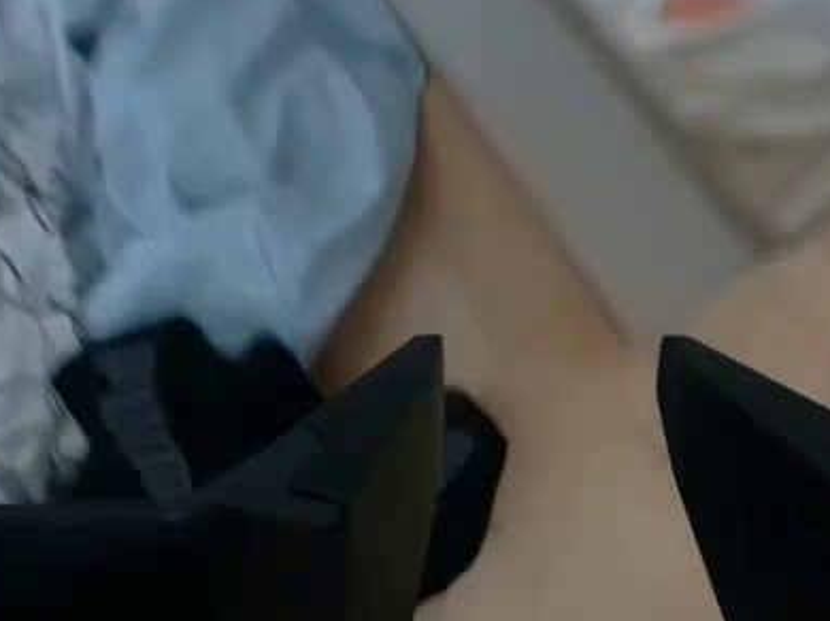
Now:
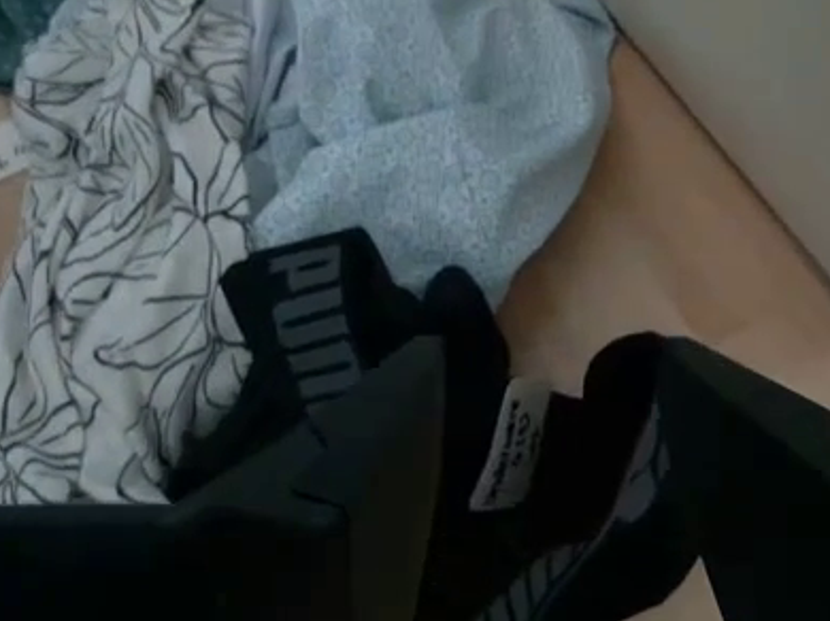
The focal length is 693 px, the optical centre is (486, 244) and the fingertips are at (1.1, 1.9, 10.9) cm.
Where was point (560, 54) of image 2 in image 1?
[354, 127]
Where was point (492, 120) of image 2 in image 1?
[290, 198]
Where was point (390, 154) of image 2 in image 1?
[198, 244]
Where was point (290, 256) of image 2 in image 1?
[110, 354]
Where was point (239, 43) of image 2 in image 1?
[52, 125]
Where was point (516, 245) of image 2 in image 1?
[322, 304]
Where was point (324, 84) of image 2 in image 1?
[131, 183]
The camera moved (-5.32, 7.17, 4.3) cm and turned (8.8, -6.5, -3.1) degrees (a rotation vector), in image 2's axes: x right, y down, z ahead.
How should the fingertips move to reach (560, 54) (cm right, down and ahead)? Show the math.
In image 1: (354, 127)
Lens distortion: small
With the camera's turn undone = (354, 127) rotated by (-8.8, 6.5, 3.1) degrees = (439, 231)
Shift in y = 231 - 54 = 177 px
Pixels from centre = 231 - 244 = -13 px
Depth = (focal length × move down - pixels from centre × move ahead) / shift = (693 × 7.17 - (-13) × 4.3) / 177 = (4968.81 - (-55.9)) / 177 = 5024.71 / 177 = 28.4 cm
Right of the camera = (x - centre x) × depth / focal length = (560 - 486) × 28.4 / 693 = 3.0 cm
Down from the camera = (y - centre y) × depth / focal length = (54 - 244) × 28.4 / 693 = -7.8 cm
From the fingertips = (right, down, depth) - fingertips = (3.0, -7.8, 28.4) - (1.1, 1.9, 10.9) = (1.9, -9.7, 17.5) cm
Between the fingers? no
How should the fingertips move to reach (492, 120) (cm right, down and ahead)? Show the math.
In image 1: (290, 198)
Lens distortion: small
With the camera's turn undone = (290, 198) rotated by (-8.8, 6.5, 3.1) degrees = (372, 296)
Shift in y = 296 - 120 = 176 px
Pixels from centre = 296 - 244 = 52 px
Depth = (focal length × move down - pixels from centre × move ahead) / shift = (693 × 7.17 - 52 × 4.3) / 176 = (4968.81 - 223.6) / 176 = 4745.21 / 176 = 27.0 cm
Right of the camera = (x - centre x) × depth / focal length = (492 - 486) × 27.0 / 693 = 0.2 cm
Down from the camera = (y - centre y) × depth / focal length = (120 - 244) × 27.0 / 693 = -4.8 cm
From the fingertips = (right, down, depth) - fingertips = (0.2, -4.8, 27.0) - (1.1, 1.9, 10.9) = (-0.9, -6.7, 16.1) cm
Between the fingers? no
